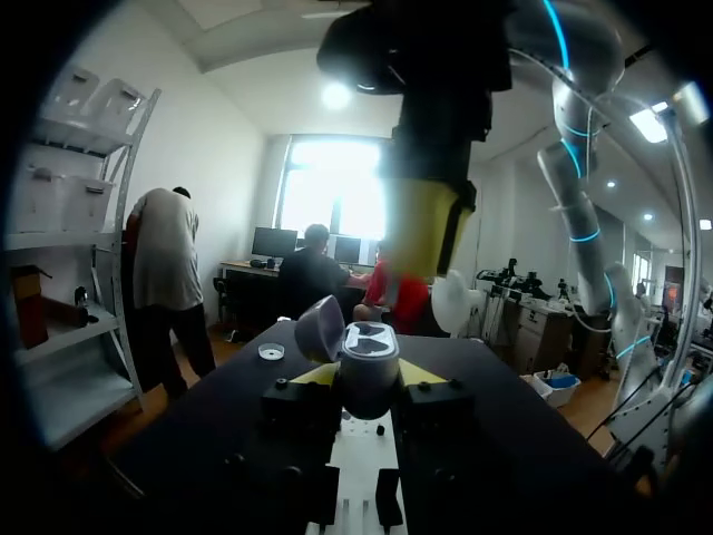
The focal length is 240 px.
Input: Please tell me the depth of the case at pixel (368,354) as seen from the camera. No need to be exact. Write numbers in words.
Output: nine centimetres
Input: Looking at this photo, is the spot at pixel (529,201) farther from the camera than the spot at pixel (299,371)? Reply YES or NO.
Output: YES
Input: Find the real distance, not the image one, between the case at pixel (368,354) and the spot at pixel (367,210). No need to be exact. Write numbers in words.
Output: two hundred ninety-one centimetres
Input: Is the spot at pixel (453,320) nearer the camera than the spot at pixel (422,310), or is it the reverse?
Output: the spot at pixel (453,320)
Input: Tell me if the spot at pixel (480,368) is farther away than the spot at pixel (323,381). Reply YES or NO.
Output: YES
Input: Give me the depth of the spot at pixel (367,210). No need to be exact. Write numbers in words.
Output: two hundred eighty-eight centimetres
Input: Could you tell me how far apart the spot at pixel (299,371) and the spot at pixel (480,368) really are? No need to be exact. Write numbers in words.
Output: forty-three centimetres
